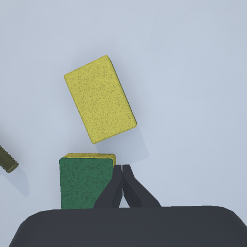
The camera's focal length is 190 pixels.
Quick one: the sponge at <100, 100> or the point at <40, 149>, which is farther out from the camera? Answer in a sentence.
It's the point at <40, 149>.

Judging by depth only, is the point at <17, 210> nearer to the viewer than the point at <101, 163>? (Y/N)
N

Depth to the point at <46, 84>, please. Answer in cm. Roughly is fine. Tell me briefly.
28 centimetres or so.

